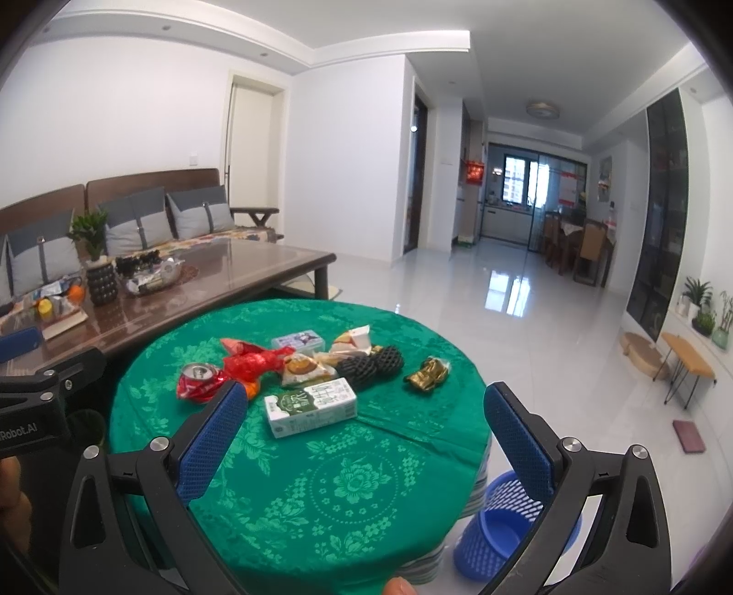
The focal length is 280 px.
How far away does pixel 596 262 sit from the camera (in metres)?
2.958

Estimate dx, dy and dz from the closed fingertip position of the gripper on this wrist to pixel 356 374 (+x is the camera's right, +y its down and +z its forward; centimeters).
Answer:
(-1.1, 7.2, 28.8)

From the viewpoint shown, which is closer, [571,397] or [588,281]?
[571,397]

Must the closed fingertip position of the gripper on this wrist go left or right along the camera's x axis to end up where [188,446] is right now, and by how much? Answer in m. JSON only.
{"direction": "left", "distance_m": 0.054}

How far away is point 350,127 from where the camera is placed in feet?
8.219

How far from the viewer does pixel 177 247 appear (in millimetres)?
1520

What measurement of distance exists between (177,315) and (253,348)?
312mm

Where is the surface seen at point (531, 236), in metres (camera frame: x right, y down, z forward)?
(3.293, -1.285, 4.704)

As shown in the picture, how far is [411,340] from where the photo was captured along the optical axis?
0.595m

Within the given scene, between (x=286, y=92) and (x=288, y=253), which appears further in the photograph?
(x=286, y=92)

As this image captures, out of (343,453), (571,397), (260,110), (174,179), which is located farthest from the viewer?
(260,110)

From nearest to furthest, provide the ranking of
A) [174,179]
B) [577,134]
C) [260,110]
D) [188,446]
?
[188,446] < [174,179] < [260,110] < [577,134]

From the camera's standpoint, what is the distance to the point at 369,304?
75.98 inches

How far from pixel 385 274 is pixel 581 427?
205.8 centimetres

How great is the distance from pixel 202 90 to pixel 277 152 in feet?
4.169

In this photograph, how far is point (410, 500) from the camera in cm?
24.8

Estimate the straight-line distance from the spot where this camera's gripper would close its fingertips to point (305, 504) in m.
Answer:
0.219

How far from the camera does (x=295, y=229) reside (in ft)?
10.457

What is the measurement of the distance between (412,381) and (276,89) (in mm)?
3518

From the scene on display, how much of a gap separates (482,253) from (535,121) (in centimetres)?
270.7

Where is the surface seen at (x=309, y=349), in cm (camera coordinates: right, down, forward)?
(-9.5, 8.3, 49.2)

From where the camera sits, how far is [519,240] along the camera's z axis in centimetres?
490.5

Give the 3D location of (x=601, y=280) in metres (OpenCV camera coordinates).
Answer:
(3.397, -0.310, 2.942)

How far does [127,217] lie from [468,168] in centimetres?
462.4

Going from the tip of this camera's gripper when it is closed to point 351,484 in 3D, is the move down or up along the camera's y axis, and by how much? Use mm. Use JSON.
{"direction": "down", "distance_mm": 167}

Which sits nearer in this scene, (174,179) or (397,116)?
(174,179)

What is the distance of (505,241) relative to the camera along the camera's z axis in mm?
5045
